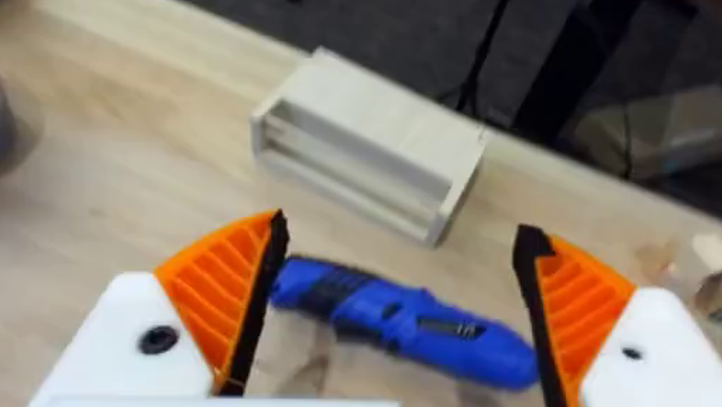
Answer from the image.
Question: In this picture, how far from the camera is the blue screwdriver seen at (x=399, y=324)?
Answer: Maybe 14.2 inches.

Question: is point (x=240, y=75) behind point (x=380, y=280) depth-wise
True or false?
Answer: true

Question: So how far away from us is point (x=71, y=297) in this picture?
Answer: The camera is 15.1 inches from point (x=71, y=297).

